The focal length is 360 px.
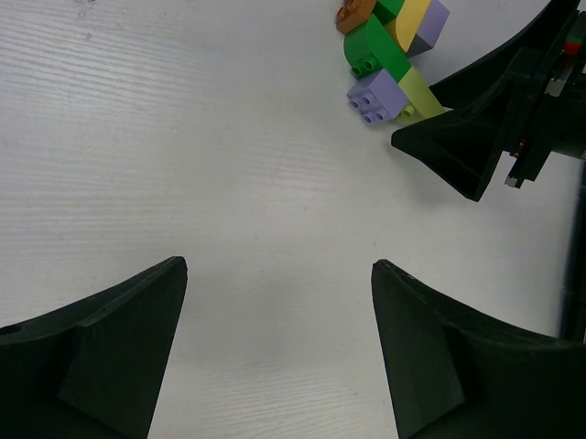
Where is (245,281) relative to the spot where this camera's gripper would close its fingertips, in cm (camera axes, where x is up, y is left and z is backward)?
(-2.5, 2.7, -12.0)

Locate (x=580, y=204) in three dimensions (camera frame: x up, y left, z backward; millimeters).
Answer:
(24, -328, -399)

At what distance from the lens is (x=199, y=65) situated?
23.7 centimetres

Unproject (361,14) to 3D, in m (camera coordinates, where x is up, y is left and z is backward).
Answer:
(0.144, -0.049, -0.241)

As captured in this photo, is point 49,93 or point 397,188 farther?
point 397,188

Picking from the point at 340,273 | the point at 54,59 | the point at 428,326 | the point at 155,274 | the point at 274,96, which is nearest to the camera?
the point at 428,326

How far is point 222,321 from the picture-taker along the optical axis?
26.8 centimetres

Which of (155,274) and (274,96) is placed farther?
(274,96)

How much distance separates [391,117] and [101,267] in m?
0.23

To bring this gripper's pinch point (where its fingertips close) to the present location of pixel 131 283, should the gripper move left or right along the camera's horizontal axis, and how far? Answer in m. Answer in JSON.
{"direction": "left", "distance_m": 0.043}

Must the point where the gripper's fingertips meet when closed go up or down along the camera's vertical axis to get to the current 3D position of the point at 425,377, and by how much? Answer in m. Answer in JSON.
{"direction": "down", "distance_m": 0.021}

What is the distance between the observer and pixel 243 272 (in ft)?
0.88

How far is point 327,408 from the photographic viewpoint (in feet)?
1.03

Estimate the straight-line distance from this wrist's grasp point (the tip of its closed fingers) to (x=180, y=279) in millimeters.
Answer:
39

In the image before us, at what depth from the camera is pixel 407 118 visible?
0.937ft

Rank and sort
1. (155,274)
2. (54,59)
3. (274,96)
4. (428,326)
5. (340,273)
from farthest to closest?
(340,273) → (274,96) → (54,59) → (155,274) → (428,326)

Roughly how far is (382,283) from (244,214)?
15.1 cm

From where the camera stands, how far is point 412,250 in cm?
32.2

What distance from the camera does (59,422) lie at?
0.07 metres

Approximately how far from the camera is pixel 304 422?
0.31 m

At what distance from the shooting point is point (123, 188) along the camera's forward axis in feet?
0.76

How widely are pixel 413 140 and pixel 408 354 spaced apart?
196 mm

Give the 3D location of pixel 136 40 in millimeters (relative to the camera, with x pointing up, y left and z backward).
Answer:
(116, 96, -222)

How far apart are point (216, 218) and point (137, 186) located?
56 millimetres

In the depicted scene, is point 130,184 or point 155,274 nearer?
point 155,274

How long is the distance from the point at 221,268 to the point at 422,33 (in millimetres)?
226

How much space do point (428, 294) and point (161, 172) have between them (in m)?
0.19
